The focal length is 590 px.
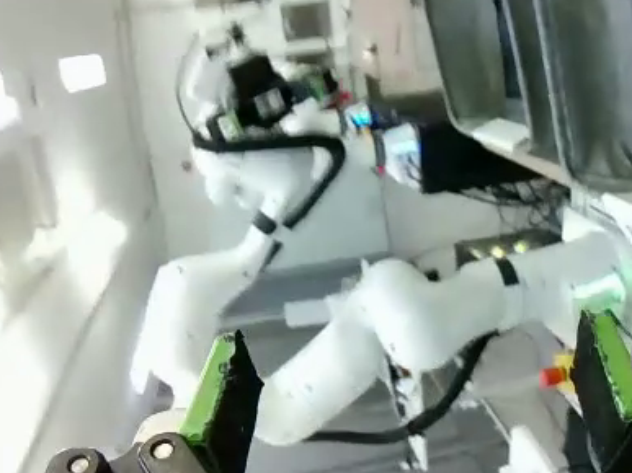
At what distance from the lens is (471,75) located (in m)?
0.854

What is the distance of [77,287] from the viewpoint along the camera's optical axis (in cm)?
337.8

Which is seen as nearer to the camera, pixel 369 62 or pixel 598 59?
pixel 598 59

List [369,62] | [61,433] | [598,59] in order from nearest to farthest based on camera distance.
[598,59] < [369,62] < [61,433]

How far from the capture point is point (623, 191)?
1.612 ft

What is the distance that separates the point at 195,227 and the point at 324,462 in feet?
10.352

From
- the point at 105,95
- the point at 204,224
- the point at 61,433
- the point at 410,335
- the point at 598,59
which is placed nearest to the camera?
the point at 598,59

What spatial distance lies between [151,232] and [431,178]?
3.953 metres

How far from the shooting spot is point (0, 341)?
93.21 inches

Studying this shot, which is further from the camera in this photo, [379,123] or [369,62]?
[369,62]

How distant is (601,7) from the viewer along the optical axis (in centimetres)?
50.3

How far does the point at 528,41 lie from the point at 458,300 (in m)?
0.403

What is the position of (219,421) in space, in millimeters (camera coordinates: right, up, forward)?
(-20, -38, 116)

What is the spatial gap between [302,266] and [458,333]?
4.682 meters

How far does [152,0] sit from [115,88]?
119.0cm

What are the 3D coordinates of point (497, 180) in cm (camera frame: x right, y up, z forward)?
(58.2, 18.0, 184.5)

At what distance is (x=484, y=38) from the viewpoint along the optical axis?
83.3cm

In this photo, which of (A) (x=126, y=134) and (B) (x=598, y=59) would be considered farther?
(A) (x=126, y=134)

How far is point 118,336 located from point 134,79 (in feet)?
9.069

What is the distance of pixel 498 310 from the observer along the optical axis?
85.5cm

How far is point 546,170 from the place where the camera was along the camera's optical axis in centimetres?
75.2

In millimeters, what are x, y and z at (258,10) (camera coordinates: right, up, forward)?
(-609, 2225, 5597)

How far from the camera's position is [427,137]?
1.770 metres
